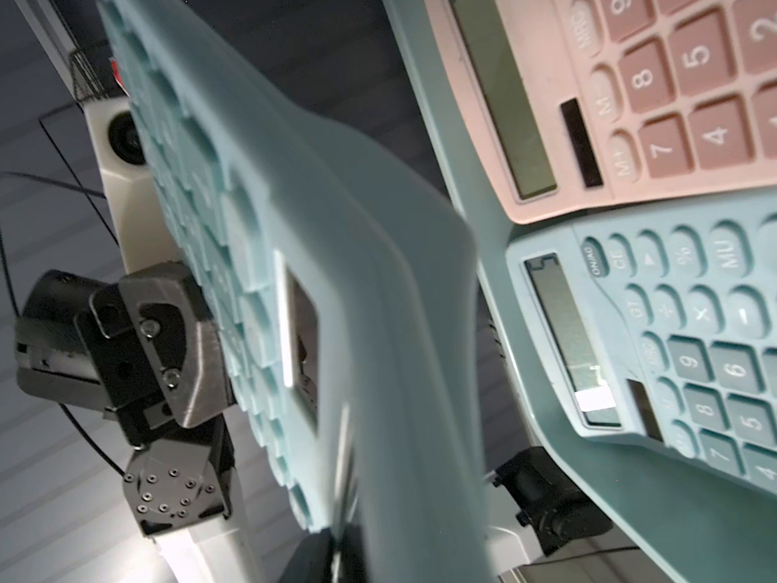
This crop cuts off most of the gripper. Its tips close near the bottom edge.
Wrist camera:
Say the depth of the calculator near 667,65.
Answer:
about 129 mm
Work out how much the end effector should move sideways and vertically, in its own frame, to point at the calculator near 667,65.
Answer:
right 82 mm, up 91 mm
